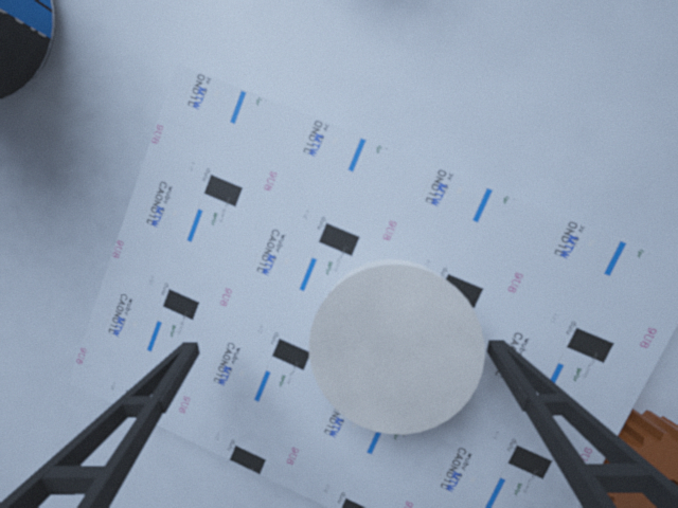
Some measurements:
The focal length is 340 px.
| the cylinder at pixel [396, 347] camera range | 11.8 centimeters |
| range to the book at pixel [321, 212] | 13.8 centimeters |
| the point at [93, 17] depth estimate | 15.8 centimeters |
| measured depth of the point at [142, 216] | 14.7 centimeters |
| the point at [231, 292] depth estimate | 14.5 centimeters |
